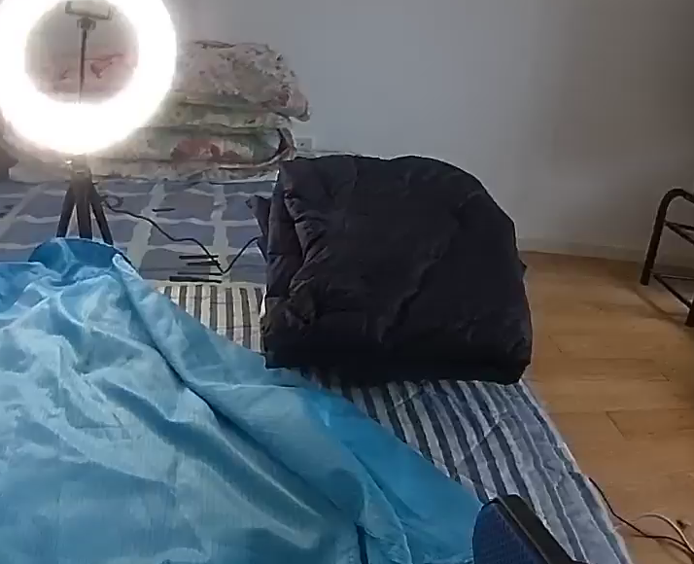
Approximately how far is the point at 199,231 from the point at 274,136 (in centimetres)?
44.9

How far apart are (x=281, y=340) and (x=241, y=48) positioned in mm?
997

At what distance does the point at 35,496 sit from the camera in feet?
1.397

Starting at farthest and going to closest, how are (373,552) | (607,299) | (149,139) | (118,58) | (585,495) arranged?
(607,299) → (149,139) → (118,58) → (585,495) → (373,552)

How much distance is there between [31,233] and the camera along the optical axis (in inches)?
39.33

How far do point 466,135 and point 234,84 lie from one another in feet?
3.043

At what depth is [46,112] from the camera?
771 millimetres

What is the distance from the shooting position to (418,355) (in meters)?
0.610

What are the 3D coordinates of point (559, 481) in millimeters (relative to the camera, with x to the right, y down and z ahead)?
(218, 190, 549)

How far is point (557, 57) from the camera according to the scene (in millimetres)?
1895

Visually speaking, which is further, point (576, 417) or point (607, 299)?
point (607, 299)

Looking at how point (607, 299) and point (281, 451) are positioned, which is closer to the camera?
point (281, 451)

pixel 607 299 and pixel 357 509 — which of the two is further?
pixel 607 299

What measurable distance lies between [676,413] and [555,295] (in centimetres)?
60.9

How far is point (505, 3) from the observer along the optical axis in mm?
1795

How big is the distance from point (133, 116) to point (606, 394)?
1144mm

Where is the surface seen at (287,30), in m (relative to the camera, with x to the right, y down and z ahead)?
(-0.154, -0.765, 1.719)

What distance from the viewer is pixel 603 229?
85.80 inches

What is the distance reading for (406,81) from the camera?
1.851 m

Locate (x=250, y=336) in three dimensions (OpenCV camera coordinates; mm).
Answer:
(-120, 68, 738)

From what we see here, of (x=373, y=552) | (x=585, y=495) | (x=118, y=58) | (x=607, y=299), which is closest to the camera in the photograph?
(x=373, y=552)

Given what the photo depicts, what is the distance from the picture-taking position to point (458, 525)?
43.9 cm

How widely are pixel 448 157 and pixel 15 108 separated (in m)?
1.479
